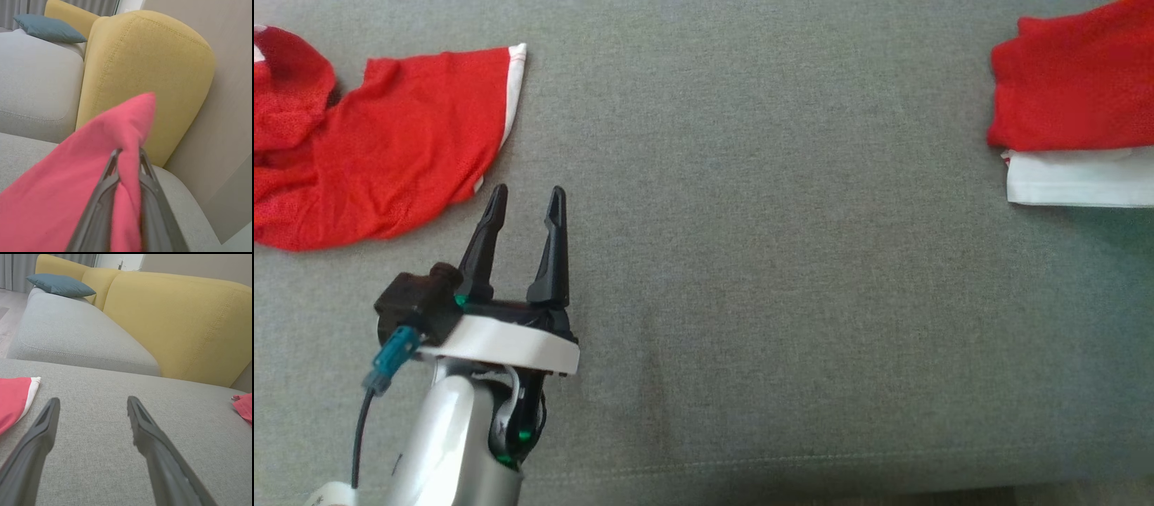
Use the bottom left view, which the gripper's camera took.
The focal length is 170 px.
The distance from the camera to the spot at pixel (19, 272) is 275.5cm.
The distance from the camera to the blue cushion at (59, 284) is 138.3cm.
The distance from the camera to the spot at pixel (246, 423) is 39.2cm.
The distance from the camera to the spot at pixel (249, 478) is 25.2cm.
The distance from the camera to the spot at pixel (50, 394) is 24.7cm.
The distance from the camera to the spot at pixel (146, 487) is 18.0cm.
